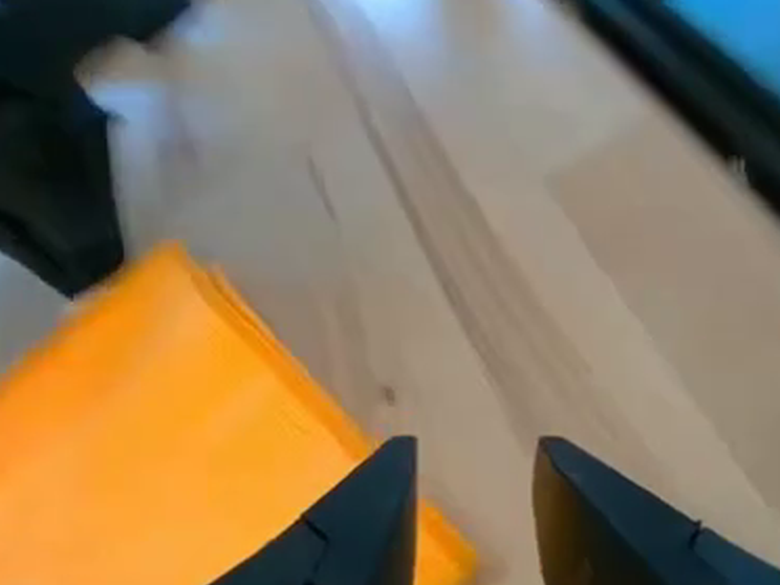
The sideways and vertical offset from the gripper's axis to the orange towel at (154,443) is 10.3 cm left and 5.6 cm down.
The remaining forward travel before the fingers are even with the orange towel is 11.8 cm.
